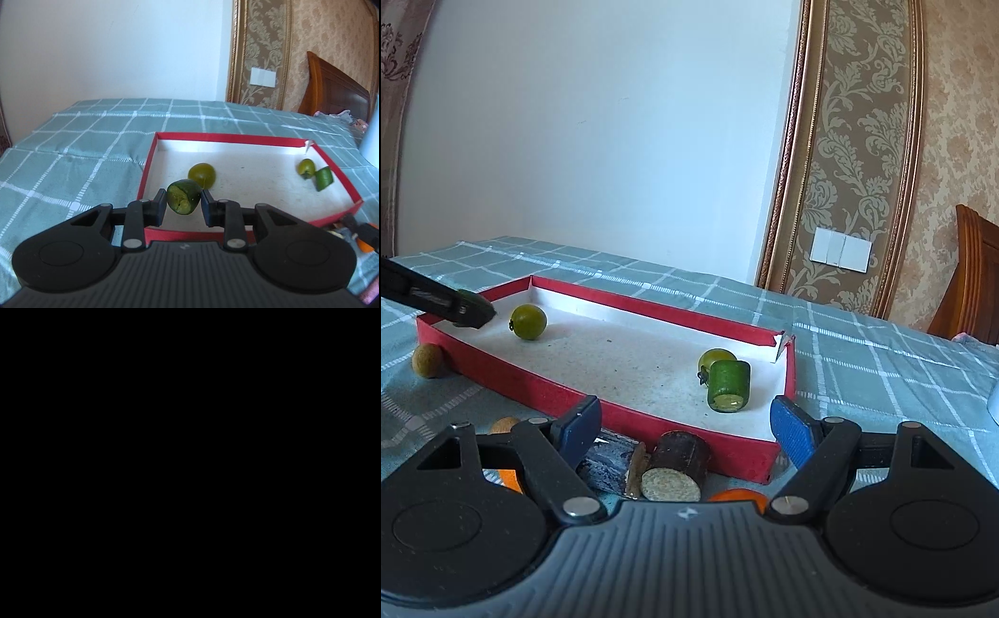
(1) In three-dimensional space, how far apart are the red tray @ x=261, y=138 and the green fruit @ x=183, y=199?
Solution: Approx. 224 mm.
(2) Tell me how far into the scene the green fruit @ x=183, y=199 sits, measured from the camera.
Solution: Approx. 135 mm.
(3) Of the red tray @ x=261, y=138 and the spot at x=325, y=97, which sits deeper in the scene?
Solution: The spot at x=325, y=97.
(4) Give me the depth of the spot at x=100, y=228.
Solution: Approx. 68 mm.
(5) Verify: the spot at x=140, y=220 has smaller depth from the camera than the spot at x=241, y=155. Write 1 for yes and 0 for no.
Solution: 1
